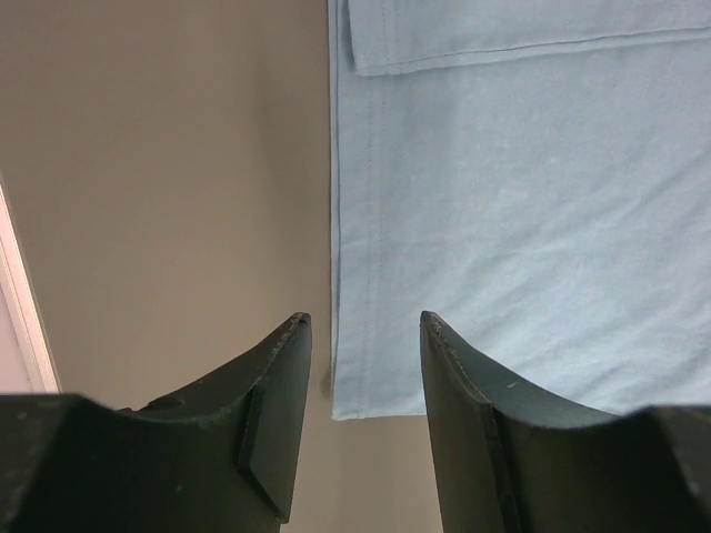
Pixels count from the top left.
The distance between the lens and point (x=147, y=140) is 9.0 in.
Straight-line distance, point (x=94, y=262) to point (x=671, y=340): 13.5 in.
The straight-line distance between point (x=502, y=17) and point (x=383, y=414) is 9.1 in.
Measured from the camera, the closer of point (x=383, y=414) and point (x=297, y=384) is point (x=297, y=384).
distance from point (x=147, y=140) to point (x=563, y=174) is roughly 8.6 in
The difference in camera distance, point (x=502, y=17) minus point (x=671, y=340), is -2.1 in.
